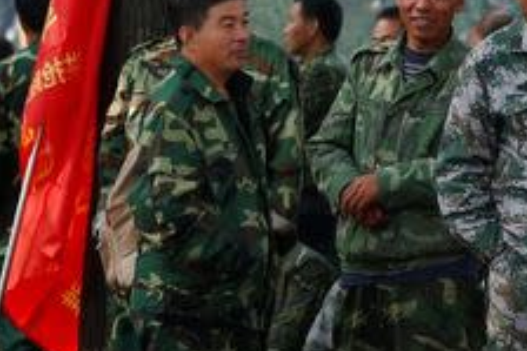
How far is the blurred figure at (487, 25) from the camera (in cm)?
1621.1
